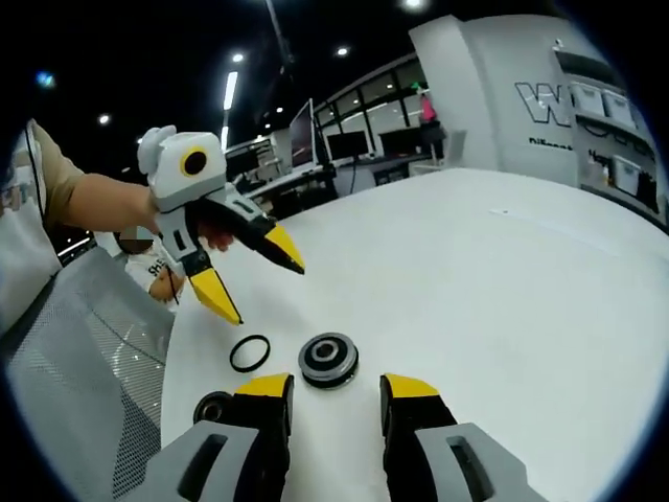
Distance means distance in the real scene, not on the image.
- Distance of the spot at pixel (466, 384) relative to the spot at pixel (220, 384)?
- Close to 19.5 centimeters.
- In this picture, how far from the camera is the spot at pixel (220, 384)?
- Its depth is about 15.5 centimeters.
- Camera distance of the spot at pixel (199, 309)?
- It's about 27.8 centimeters away.
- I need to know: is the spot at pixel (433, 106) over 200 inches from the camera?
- no
